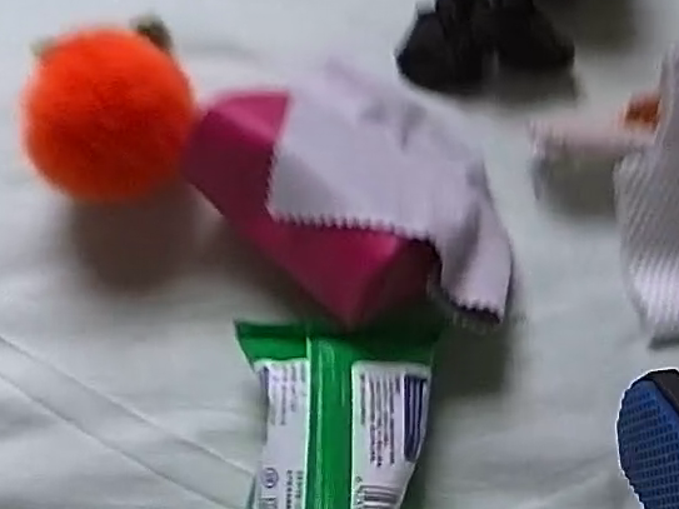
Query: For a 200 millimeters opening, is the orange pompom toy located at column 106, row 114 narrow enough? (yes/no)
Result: Yes.
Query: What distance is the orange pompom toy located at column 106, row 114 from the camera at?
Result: Roughly 287 millimeters.
